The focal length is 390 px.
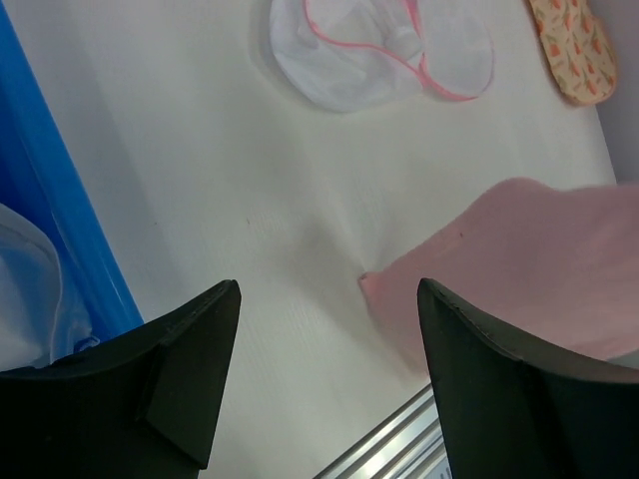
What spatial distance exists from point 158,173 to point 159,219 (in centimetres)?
4.2

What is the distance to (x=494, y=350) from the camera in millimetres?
80

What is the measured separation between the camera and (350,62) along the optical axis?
0.42m

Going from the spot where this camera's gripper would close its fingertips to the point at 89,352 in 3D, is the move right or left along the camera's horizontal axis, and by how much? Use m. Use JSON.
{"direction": "left", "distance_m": 0.050}

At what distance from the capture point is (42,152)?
0.20 metres

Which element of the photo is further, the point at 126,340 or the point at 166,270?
the point at 166,270

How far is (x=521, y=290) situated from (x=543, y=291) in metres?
0.02

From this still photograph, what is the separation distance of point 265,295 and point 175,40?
0.26m

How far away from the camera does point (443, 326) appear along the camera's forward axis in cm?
11.6

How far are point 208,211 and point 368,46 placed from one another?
245 mm

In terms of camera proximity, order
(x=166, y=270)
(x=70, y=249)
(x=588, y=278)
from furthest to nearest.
1. (x=166, y=270)
2. (x=588, y=278)
3. (x=70, y=249)

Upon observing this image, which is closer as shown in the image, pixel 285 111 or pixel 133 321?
pixel 133 321

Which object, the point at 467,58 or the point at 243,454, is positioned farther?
the point at 467,58

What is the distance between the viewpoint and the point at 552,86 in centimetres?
67.6

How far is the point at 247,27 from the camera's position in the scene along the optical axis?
40.1 centimetres

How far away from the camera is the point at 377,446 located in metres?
0.45

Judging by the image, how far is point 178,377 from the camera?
0.300 ft

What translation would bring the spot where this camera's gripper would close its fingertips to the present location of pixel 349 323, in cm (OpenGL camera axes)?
(2.7, -7.5, -28.9)

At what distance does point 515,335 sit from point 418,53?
1.454ft

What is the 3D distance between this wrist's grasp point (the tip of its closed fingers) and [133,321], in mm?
136

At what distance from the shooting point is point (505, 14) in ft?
2.05

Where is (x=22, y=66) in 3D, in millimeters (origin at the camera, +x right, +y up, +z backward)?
(-159, 91, -203)

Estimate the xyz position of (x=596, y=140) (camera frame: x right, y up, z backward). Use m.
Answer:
(0.522, 0.192, -0.740)

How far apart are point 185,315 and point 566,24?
0.83 m

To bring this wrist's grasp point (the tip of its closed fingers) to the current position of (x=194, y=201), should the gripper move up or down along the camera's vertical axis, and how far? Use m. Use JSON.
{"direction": "up", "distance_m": 0.056}

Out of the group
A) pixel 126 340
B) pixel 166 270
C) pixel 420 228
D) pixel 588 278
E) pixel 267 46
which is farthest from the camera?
pixel 420 228

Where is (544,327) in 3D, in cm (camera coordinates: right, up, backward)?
(16.8, -6.7, -29.5)
